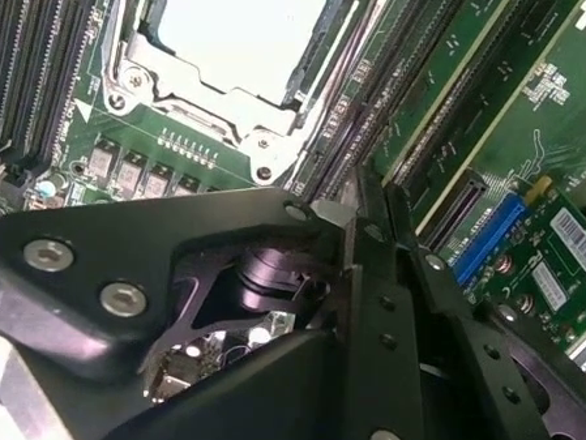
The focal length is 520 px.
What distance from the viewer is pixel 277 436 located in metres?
0.07

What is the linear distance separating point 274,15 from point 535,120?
3.72 inches

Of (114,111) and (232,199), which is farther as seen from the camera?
(114,111)

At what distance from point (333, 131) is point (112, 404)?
0.424ft

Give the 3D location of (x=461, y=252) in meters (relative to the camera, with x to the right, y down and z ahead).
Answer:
(0.067, 0.013, 0.200)

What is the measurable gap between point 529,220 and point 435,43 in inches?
2.64

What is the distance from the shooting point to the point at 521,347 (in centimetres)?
10.9

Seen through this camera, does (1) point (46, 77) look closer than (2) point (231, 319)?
No

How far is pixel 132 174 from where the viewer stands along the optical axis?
190 millimetres

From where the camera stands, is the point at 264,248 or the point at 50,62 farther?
the point at 50,62

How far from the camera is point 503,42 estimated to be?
0.16 metres

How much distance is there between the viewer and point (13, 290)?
70 millimetres

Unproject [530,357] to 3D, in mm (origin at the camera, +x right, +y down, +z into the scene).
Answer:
(51, 30, 107)

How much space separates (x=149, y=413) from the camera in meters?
0.07

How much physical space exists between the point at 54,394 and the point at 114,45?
0.13 meters

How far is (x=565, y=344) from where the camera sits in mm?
131

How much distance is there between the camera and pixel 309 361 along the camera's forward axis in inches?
3.29

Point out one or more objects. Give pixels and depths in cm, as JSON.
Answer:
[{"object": "ram", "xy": [454, 65], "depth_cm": 14.8}]
